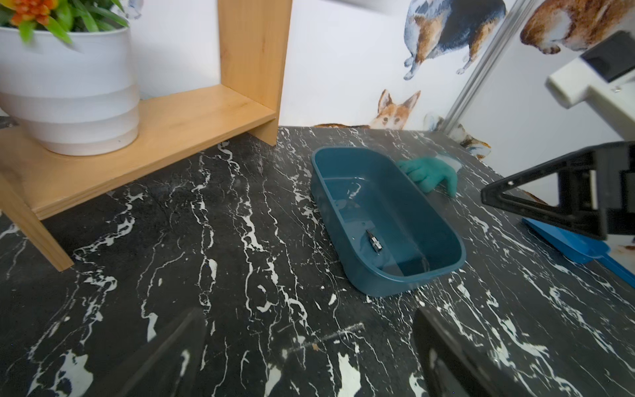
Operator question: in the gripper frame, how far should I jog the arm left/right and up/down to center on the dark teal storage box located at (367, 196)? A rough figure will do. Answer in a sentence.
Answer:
To line the gripper up with the dark teal storage box located at (367, 196) in its own frame, it should move 107 millimeters right and 106 millimeters down.
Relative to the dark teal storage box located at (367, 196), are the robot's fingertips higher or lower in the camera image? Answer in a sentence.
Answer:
In the camera image, the robot's fingertips appear lower than the dark teal storage box located at (367, 196).
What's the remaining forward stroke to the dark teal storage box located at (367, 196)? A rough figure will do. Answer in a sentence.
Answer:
The fingertips would draw level with the dark teal storage box located at (367, 196) after a forward move of 311 millimeters.
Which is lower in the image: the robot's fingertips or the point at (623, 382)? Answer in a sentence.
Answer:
In the image, the point at (623, 382) appears lower than the robot's fingertips.
